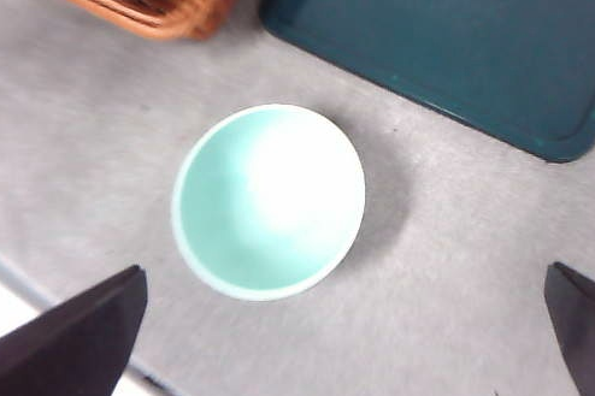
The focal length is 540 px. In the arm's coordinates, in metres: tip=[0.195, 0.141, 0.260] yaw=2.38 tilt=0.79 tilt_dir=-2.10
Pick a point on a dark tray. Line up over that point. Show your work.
Dark tray: at (511, 25)
Spot straight below the gripper: (430, 341)
Offset right in the picture: about 0.069 m
Offset up in the picture: about 0.211 m
Picture right, in the arm's axes = (cos(yaw), sin(yaw)) = (cos(2.38), sin(2.38)) = (-0.724, 0.690)
Picture up, in the arm's axes = (-sin(yaw), cos(yaw)) = (-0.690, -0.724)
Move = offset right * picture right + offset up * picture up = 0.069 * (-0.724, 0.690) + 0.211 * (-0.690, -0.724) = (-0.196, -0.105) m
Goal = tip + move = (0.195, 0.141) + (-0.196, -0.105) = (-0.001, 0.036) m
Length of the move = sqrt((-0.196)^2 + (-0.105)^2) = 0.222 m
Lined up before the move (within 0.02 m)? 0.222 >= 0.02, so no
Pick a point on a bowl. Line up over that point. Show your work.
Bowl: at (270, 189)
Spot straight below the gripper: (430, 341)
Offset right in the picture: about -0.106 m
Offset up in the picture: about 0.101 m
Picture right, in the arm's axes = (cos(yaw), sin(yaw)) = (cos(2.38), sin(2.38)) = (-0.724, 0.690)
Picture up, in the arm's axes = (-sin(yaw), cos(yaw)) = (-0.690, -0.724)
Move = offset right * picture right + offset up * picture up = -0.106 * (-0.724, 0.690) + 0.101 * (-0.690, -0.724) = (0.007, -0.146) m
Goal = tip + move = (0.195, 0.141) + (0.007, -0.146) = (0.202, -0.005) m
Length of the move = sqrt(0.007^2 + (-0.146)^2) = 0.146 m
Lined up before the move (within 0.02 m)? 0.146 >= 0.02, so no
